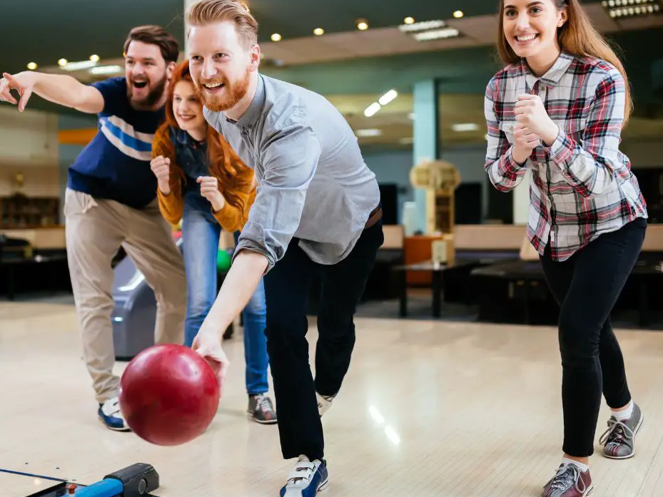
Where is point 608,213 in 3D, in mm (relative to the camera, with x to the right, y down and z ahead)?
(714, -90, 2161)

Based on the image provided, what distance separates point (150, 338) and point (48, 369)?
2.12 feet

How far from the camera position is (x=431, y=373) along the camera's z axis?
4188 millimetres

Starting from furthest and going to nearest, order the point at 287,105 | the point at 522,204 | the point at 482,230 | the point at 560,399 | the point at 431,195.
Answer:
the point at 522,204 > the point at 431,195 > the point at 482,230 > the point at 560,399 > the point at 287,105

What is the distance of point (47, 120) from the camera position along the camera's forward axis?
16790 mm

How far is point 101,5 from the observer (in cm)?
844

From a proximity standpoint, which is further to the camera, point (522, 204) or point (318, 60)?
point (522, 204)

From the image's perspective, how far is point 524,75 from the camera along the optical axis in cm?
222

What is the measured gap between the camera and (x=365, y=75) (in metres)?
12.9

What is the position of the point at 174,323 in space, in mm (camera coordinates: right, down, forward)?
(-610, 291, 3172)

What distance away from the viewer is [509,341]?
538cm

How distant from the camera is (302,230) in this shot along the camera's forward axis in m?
2.16

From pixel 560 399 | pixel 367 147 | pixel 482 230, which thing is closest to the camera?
pixel 560 399

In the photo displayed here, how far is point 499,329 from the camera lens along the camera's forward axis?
19.9 feet

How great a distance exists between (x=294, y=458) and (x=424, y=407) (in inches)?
44.4

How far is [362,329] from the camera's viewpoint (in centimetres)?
606

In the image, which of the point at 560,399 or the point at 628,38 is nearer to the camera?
the point at 560,399

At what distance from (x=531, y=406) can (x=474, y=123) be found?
15.0 meters

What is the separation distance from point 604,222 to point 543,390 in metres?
1.71

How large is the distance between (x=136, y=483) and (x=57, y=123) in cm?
1614

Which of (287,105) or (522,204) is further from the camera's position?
(522,204)

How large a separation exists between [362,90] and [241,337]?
30.6ft

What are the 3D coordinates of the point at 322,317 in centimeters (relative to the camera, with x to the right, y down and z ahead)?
(-3, 21, 254)
